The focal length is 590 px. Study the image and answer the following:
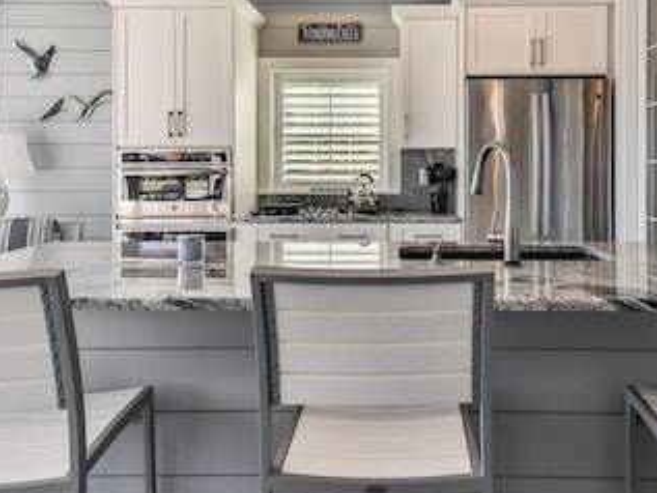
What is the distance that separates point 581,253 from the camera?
7.16 feet

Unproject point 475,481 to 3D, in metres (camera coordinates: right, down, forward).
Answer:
(0.29, 0.45, 1.19)

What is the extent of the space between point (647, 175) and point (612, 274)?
207 cm

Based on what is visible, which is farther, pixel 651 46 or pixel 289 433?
pixel 651 46

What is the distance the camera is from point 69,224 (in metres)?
4.13

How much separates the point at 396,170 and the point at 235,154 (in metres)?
1.22

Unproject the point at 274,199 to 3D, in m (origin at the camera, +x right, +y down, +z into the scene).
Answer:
(-0.39, -0.38, 4.60)

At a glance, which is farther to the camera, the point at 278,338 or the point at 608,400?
the point at 608,400

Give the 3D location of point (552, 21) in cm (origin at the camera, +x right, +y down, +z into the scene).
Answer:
(145, -145, 355)

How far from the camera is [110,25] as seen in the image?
14.5ft

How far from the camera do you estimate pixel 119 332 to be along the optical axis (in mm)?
1753

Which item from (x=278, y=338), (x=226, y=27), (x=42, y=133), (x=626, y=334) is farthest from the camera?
(x=42, y=133)

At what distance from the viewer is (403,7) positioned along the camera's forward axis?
3.93m

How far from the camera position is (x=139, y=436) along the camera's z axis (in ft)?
5.92

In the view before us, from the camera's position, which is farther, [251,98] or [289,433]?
[251,98]

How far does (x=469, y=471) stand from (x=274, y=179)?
3532 mm

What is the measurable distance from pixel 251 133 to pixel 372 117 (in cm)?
90

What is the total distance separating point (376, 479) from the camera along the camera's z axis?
1.22 m

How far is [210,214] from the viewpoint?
402 centimetres

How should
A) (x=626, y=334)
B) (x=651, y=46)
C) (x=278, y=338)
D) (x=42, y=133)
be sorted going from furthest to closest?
(x=42, y=133)
(x=651, y=46)
(x=626, y=334)
(x=278, y=338)

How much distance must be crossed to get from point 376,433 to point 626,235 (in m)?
2.82

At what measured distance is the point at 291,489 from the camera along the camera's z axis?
4.06ft

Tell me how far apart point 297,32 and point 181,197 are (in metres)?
1.54
